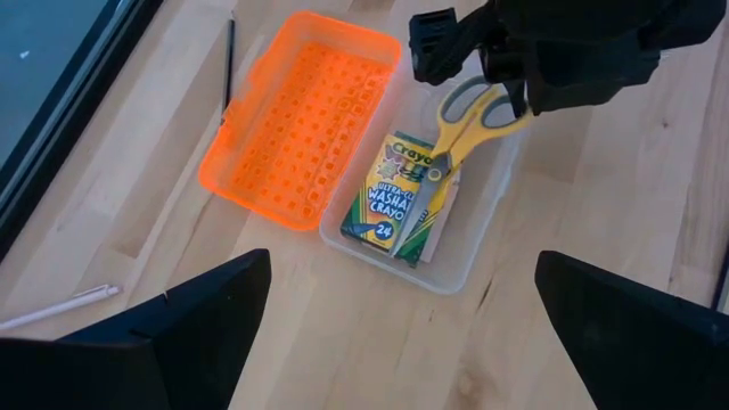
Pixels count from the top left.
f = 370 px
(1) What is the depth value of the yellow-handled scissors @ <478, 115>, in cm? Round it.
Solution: Roughly 34 cm from the viewpoint.
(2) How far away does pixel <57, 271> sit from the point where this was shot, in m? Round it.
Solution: Roughly 0.38 m.
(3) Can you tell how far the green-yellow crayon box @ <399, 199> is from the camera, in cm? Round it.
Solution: 31 cm, roughly.
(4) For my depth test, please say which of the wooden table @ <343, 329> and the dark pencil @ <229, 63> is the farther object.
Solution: The farther one is the dark pencil.
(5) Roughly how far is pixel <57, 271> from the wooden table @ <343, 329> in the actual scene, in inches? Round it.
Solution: Approximately 12 in.
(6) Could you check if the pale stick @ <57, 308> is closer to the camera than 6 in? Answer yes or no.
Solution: No
